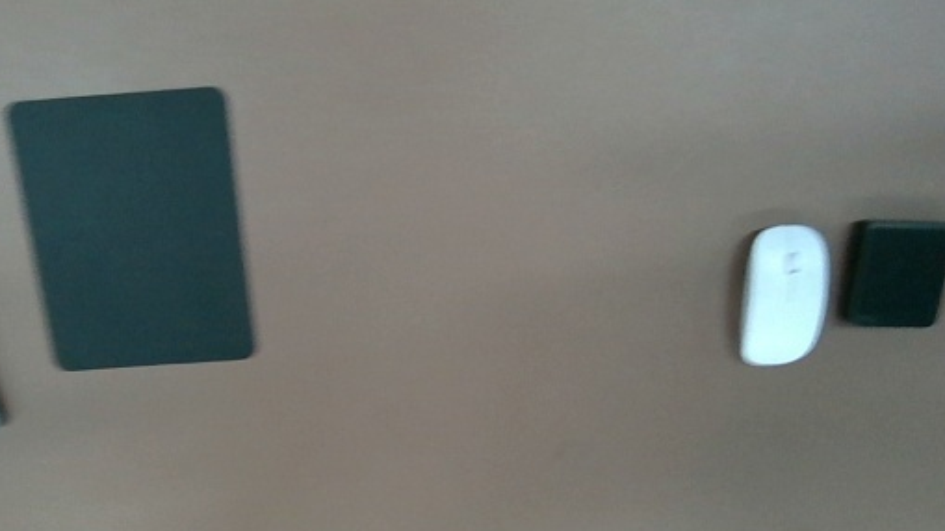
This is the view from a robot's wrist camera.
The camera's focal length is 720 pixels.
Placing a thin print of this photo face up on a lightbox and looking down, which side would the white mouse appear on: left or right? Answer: Right
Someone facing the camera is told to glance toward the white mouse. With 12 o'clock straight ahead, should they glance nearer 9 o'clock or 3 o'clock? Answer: 9 o'clock
